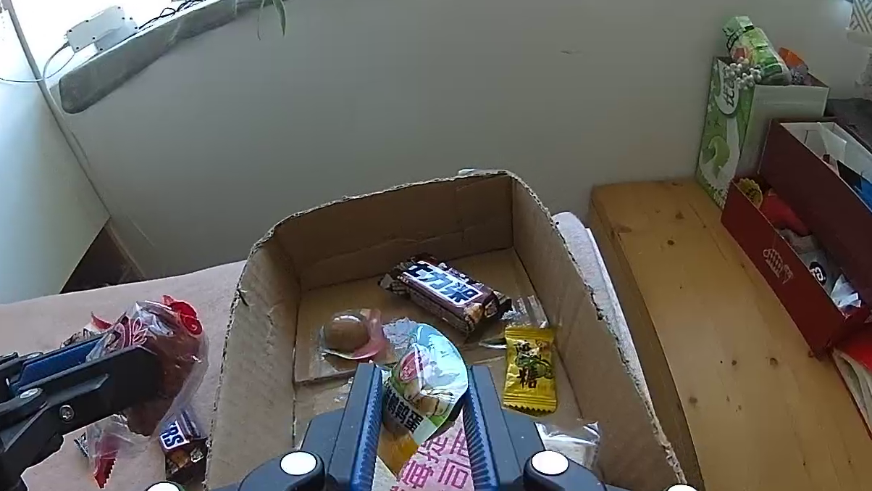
Operator: Moving sideways at a steady speed, the cardboard box @ (738, 120) would exit the picture slowest by heading which way, right or left?
Robot: left
Operator: Is the pixel column number of the cardboard box @ (738, 120) higher than that of the image's centre column?
Robot: yes
